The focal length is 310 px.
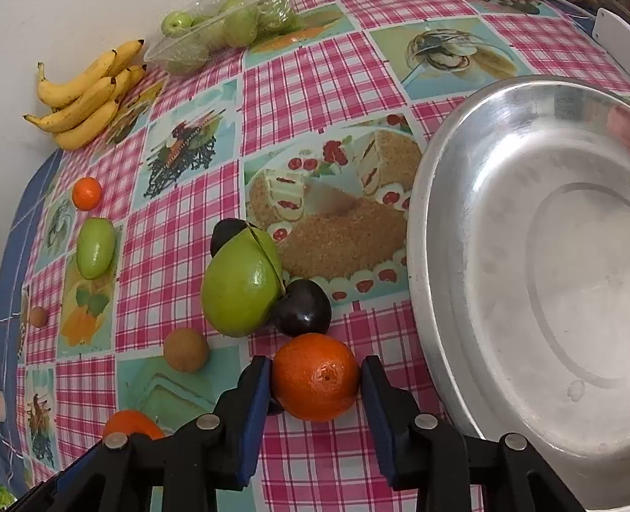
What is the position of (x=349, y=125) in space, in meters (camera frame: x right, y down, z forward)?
(0.023, -0.087, 0.190)

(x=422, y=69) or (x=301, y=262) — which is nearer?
(x=301, y=262)

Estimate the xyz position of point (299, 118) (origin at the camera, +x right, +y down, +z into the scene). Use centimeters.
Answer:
(-1.1, -10.1, 20.9)

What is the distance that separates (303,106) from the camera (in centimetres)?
21.4

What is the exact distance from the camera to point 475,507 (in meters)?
0.090

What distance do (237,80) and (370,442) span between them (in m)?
0.309

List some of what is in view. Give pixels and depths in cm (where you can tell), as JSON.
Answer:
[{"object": "brown round fruit", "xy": [185, 350], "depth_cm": 14.8}, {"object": "metal bowl", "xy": [589, 292]}, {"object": "green pear-shaped fruit", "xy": [239, 286], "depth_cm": 13.2}]

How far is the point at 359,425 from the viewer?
0.407 ft

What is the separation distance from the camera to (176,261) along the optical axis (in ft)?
0.650

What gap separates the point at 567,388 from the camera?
0.096 metres

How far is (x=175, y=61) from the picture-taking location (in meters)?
0.274

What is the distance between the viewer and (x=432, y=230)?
120mm

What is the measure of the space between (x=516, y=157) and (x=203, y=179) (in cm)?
21.2

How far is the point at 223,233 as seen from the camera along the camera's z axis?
162 mm

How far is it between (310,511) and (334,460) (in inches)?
1.26

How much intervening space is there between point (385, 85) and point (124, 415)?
272 mm

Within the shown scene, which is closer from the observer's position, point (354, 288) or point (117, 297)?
point (354, 288)

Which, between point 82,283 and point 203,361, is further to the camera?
point 82,283
